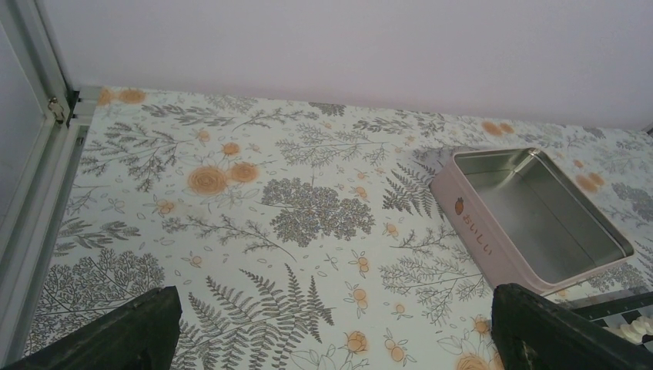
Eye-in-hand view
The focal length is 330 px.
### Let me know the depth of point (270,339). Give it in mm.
Roughly 275 millimetres.

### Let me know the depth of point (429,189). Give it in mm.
Roughly 446 millimetres.

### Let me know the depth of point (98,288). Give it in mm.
Roughly 264 millimetres.

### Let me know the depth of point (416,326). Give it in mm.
Roughly 318 millimetres.

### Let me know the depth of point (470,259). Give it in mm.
Roughly 388 millimetres.

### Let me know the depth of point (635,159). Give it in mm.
Roughly 679 millimetres.

